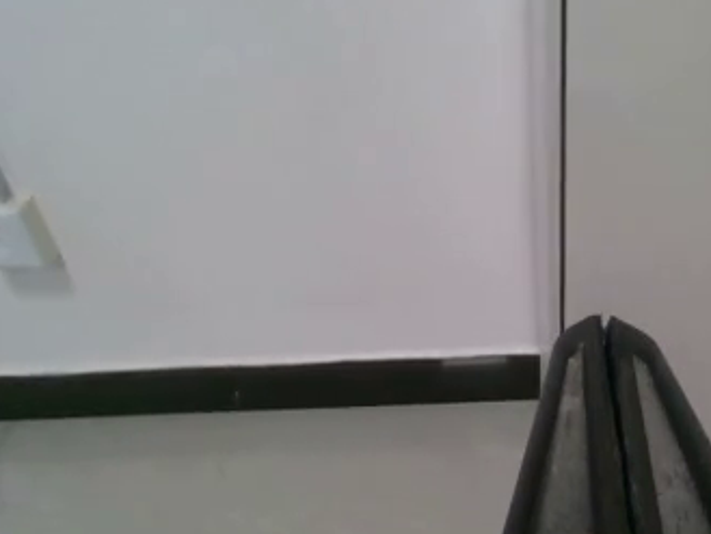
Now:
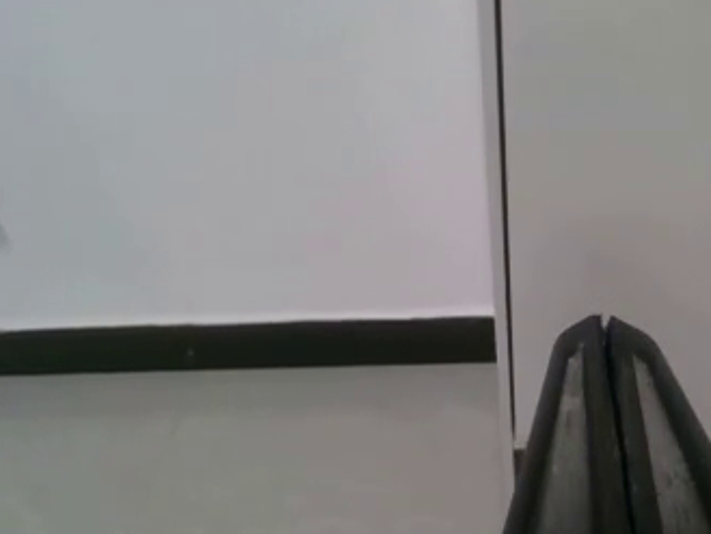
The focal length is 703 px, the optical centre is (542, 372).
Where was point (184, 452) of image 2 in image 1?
[236, 488]
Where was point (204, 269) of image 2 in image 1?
[257, 311]
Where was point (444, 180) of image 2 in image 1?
[487, 224]
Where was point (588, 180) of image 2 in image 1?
[641, 215]
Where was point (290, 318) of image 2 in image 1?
[337, 358]
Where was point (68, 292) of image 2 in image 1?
[127, 335]
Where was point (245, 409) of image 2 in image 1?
[293, 446]
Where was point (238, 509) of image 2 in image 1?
out of view
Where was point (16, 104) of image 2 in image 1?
[93, 160]
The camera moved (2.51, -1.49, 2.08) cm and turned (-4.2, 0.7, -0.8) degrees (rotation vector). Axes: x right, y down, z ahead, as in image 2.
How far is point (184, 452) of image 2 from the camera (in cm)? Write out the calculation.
Match in image 1: (236, 488)
Lens distortion: small
Without the rotation = (236, 488) rotated by (4.2, -0.7, 0.8) degrees = (227, 432)
Shift in x = 227 - 184 = 43 px
Pixels from centre = 227 - 542 = -315 px
Depth = (focal length × move right - pixels from centre × move ahead) / shift = (703 × 2.51 - (-315) × 2.08) / 43 = (1764.53 - (-655.2)) / 43 = 2419.73 / 43 = 56.3 cm
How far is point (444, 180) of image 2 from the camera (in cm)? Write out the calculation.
Match in image 1: (487, 224)
Lens distortion: small
Without the rotation = (487, 224) rotated by (4.2, -0.7, 0.8) degrees = (480, 168)
Shift in x = 480 - 444 = 36 px
Pixels from centre = 480 - 542 = -62 px
Depth = (focal length × move right - pixels from centre × move ahead) / shift = (703 × 2.51 - (-62) × 2.08) / 36 = (1764.53 - (-128.96)) / 36 = 1893.49 / 36 = 52.6 cm
